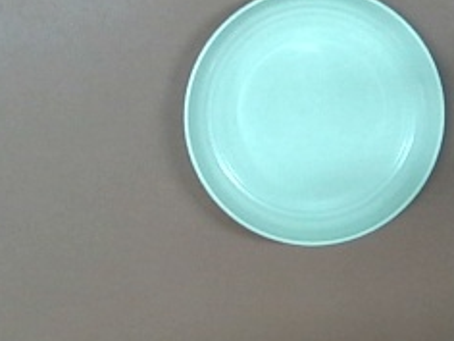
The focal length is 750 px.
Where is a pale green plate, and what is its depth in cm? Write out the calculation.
Position in the image: (314, 103)
Opposite edges: (222, 207), (406, 23)
Size in pixels = sqrt((406 - 222)^2 + (207 - 23)^2) = 260 px
Actual size: about 18.6 cm
Depth = focal length * actual size / size in pixels = 750 * 18.6 / 260 = 53.7 cm
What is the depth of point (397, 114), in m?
0.542
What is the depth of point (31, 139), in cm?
54.7
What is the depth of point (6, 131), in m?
0.546
